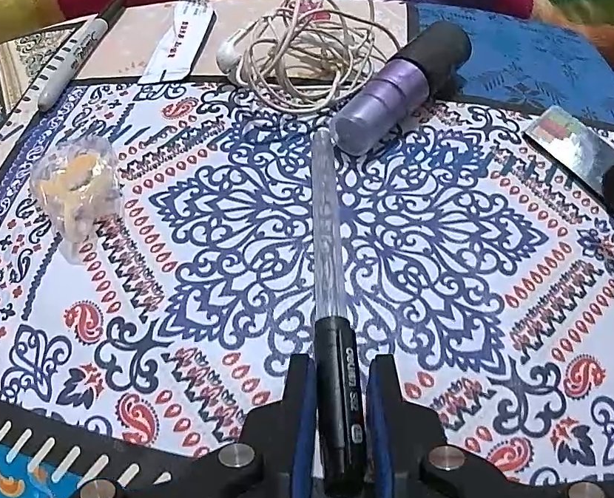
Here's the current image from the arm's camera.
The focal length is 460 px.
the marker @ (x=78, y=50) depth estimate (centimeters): 23.2
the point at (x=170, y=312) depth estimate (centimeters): 14.2
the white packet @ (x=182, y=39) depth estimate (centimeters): 22.9
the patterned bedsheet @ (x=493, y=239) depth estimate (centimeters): 15.4
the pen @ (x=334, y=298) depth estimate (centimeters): 14.1
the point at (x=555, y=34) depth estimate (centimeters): 24.6
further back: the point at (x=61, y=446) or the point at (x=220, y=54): point at (x=220, y=54)
